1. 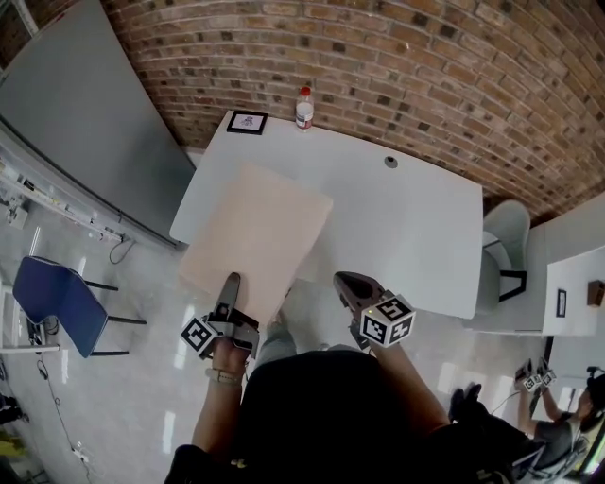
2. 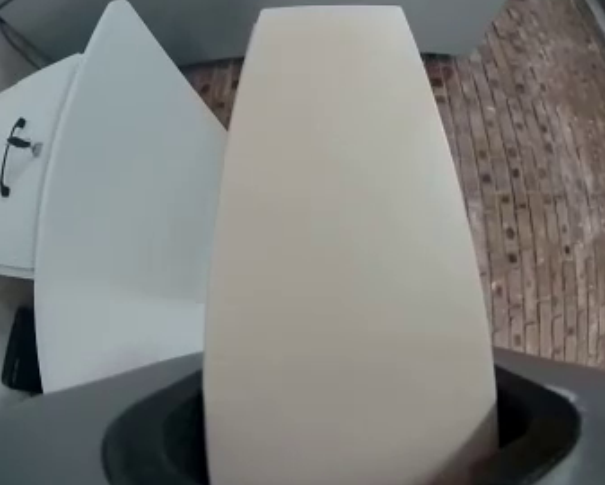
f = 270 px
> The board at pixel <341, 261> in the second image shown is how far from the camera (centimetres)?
8.4 cm.
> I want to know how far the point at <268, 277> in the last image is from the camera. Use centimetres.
8.5 cm.
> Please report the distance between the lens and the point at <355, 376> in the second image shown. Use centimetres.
7.3 cm.
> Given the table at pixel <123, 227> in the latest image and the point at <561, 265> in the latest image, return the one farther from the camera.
The point at <561, 265> in the latest image.
